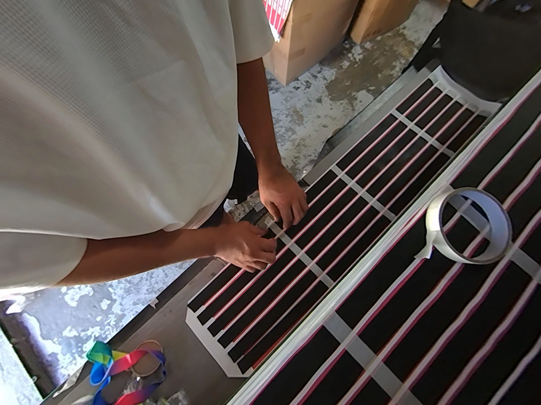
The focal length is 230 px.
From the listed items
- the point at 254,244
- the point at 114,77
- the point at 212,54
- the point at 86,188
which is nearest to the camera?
the point at 114,77

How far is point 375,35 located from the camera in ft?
5.605

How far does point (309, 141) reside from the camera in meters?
1.505

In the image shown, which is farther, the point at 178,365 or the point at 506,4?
the point at 506,4

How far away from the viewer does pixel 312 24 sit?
52.04 inches

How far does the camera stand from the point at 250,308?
541mm

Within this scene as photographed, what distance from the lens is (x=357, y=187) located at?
1.948 ft

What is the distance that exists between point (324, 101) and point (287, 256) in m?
1.386

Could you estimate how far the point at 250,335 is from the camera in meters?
0.521

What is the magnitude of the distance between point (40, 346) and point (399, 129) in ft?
6.230

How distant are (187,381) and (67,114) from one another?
54.5 cm

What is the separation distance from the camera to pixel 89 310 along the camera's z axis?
4.008 feet

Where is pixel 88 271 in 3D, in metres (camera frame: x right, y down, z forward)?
(-0.238, 0.090, 0.296)

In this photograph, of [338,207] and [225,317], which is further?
[338,207]

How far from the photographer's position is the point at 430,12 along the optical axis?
5.913 feet

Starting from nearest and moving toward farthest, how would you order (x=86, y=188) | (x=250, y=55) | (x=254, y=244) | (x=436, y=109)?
1. (x=86, y=188)
2. (x=250, y=55)
3. (x=254, y=244)
4. (x=436, y=109)

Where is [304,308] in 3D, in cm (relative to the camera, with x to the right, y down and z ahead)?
(8.0, 25.0, 53.6)

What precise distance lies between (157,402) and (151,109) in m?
0.559

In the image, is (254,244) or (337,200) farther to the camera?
(337,200)

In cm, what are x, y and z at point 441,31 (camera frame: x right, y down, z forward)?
(51.9, -52.0, 69.0)

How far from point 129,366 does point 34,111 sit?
20.77 inches

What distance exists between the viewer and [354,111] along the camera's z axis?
5.236 feet

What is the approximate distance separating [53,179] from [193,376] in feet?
1.588
